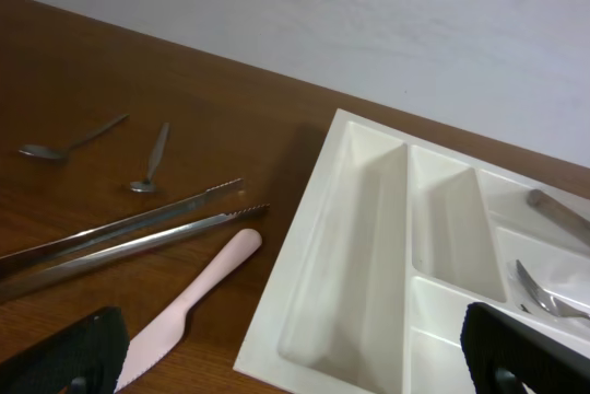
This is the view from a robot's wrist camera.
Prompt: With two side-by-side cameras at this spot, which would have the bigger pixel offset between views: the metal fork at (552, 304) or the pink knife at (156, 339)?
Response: the pink knife

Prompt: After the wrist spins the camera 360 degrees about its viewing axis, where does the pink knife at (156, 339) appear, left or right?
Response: left

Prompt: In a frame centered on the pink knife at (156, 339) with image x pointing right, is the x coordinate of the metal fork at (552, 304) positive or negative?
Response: positive

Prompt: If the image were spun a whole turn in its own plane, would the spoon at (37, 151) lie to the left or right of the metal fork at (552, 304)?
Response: left

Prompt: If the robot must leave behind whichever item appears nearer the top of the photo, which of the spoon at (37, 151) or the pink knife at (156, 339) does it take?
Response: the pink knife

